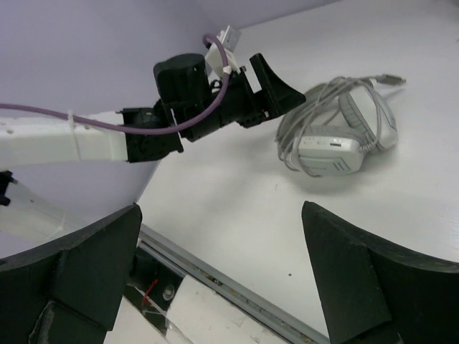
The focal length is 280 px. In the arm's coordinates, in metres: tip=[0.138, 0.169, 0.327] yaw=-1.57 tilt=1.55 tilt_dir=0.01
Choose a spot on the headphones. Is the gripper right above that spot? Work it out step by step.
Headphones: pixel (337, 143)
Spot straight below the gripper: (378, 315)
Gap right in the picture: about 0.032 m (measured parallel to the ground, though from here the point appears left of the landing spot)
Gap up in the picture: about 0.202 m
Picture right, in the arm's axes = (cos(yaw), sin(yaw)) = (cos(-1.57), sin(-1.57)) = (0.001, -1.000)
Picture up, in the arm's axes = (-sin(yaw), cos(yaw)) = (1.000, 0.001)
Move = gap right * picture right + gap up * picture up = 0.032 * (0.001, -1.000) + 0.202 * (1.000, 0.001) = (0.202, -0.032) m
Goal = tip + move = (0.138, 0.169) + (0.202, -0.032) = (0.340, 0.137) m
Distance to move = sqrt(0.202^2 + (-0.032)^2) = 0.205 m
Lined up (within 0.02 m)? 0.205 >= 0.02, so no
